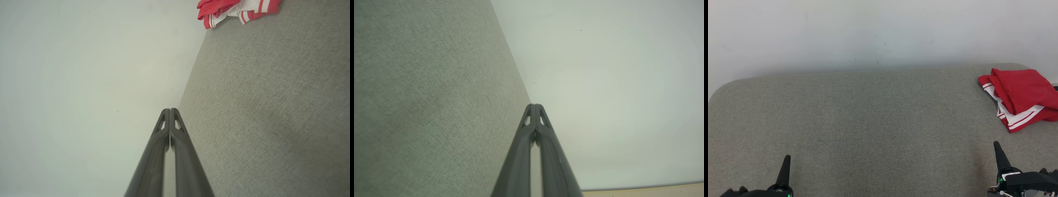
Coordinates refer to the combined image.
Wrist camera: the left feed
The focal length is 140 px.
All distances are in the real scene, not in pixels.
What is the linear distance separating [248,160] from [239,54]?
16.9 cm

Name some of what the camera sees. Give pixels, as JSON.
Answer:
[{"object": "garment", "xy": [235, 9]}]

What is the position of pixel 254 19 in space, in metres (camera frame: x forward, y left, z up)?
(0.209, -0.128, 0.142)

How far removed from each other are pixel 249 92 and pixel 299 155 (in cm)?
9.8

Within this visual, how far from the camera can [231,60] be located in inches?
9.68

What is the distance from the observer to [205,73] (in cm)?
34.0

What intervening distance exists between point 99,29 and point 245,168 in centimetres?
64.7

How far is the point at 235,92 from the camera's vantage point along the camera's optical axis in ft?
0.711

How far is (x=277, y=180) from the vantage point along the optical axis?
0.136 meters

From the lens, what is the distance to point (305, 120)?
0.404ft

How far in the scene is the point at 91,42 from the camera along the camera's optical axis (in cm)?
53.3

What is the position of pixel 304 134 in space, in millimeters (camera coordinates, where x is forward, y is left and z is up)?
(123, -122, -24)

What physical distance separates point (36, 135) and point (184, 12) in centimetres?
93.5

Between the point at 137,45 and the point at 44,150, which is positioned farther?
the point at 44,150

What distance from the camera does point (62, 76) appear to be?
1.886 feet

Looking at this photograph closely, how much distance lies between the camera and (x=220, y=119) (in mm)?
239

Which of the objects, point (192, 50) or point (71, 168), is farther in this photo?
point (71, 168)

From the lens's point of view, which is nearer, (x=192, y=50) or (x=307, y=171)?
(x=307, y=171)
